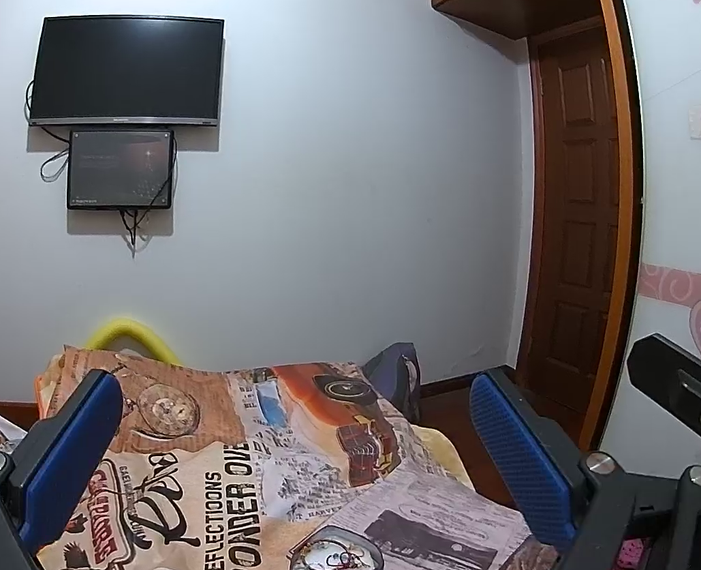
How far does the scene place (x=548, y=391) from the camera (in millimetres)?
2130

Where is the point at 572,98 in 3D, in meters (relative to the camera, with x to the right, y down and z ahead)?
(1.218, -0.950, 1.851)

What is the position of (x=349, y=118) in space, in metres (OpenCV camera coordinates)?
(0.009, -0.712, 1.713)

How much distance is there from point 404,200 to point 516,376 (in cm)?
128.9

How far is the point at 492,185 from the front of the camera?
2.15 m

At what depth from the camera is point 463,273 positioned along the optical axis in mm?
2151

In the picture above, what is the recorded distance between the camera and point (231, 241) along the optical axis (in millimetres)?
1578

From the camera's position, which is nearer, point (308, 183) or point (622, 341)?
point (622, 341)

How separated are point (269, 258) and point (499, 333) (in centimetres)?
146.3

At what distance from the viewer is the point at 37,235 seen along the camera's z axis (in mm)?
1222

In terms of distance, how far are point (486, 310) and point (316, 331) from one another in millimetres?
1031

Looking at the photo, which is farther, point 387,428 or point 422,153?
point 422,153

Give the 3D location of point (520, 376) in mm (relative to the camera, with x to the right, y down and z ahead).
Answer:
(1029, 550, 2335)

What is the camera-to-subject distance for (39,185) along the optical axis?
119.5 centimetres

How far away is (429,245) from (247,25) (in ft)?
4.27

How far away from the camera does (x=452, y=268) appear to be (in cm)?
210.5

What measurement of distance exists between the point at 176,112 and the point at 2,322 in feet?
3.52

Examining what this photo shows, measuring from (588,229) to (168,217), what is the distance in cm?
194.6

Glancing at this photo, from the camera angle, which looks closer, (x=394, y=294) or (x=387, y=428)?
(x=387, y=428)

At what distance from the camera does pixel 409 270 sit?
1983 millimetres

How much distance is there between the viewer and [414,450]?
74.0 cm

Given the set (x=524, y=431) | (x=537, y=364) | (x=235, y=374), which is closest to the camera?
(x=524, y=431)

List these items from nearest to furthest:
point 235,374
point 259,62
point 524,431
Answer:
point 524,431
point 235,374
point 259,62
